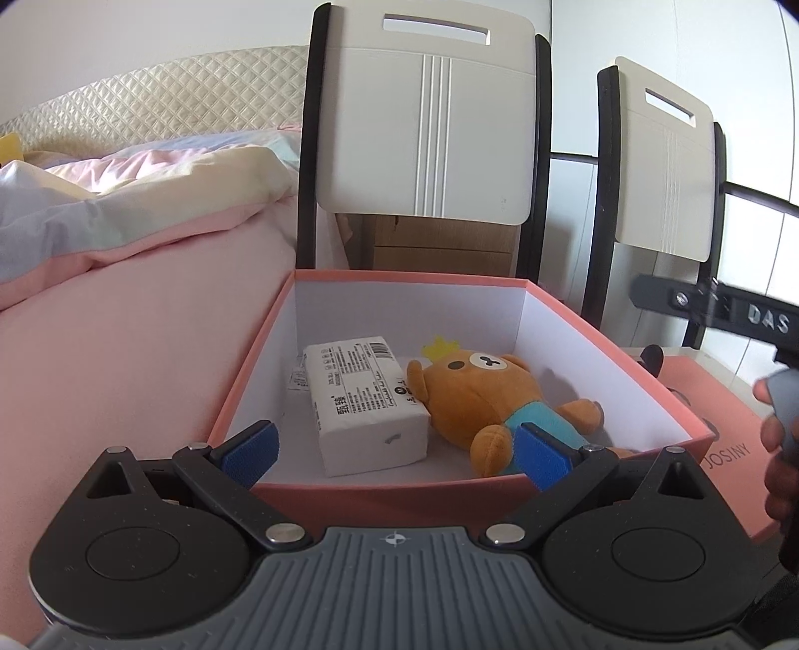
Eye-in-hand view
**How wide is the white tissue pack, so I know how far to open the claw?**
7.6 cm.

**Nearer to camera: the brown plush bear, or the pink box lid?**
The brown plush bear.

